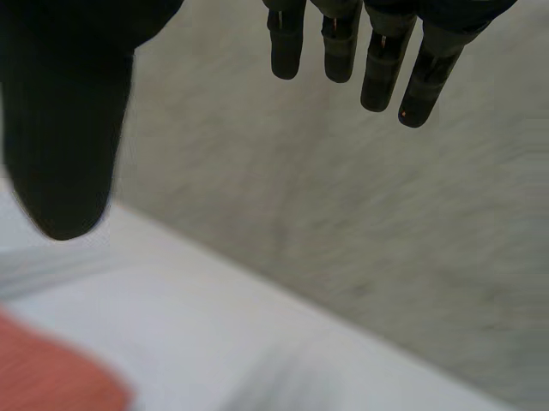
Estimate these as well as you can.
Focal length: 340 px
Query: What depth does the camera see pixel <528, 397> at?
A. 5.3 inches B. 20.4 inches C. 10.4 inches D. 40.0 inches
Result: B. 20.4 inches
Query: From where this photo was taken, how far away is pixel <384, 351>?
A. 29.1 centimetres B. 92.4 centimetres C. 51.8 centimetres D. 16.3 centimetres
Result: C. 51.8 centimetres
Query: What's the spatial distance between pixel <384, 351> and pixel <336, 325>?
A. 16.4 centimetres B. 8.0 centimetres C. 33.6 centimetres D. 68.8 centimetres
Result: B. 8.0 centimetres
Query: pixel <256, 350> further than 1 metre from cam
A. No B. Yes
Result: A. No
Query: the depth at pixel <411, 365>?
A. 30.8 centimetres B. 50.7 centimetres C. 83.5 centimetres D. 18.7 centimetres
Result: B. 50.7 centimetres
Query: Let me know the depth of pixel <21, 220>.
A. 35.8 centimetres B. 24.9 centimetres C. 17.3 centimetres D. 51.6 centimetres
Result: D. 51.6 centimetres
